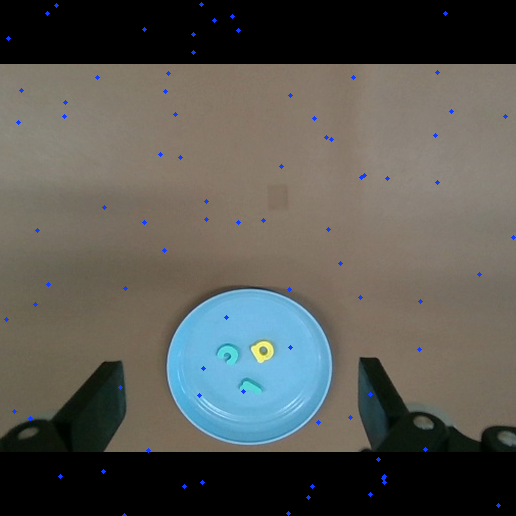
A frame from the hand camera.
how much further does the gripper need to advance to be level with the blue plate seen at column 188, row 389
About 0.316 meters
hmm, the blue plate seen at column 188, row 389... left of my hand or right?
Left
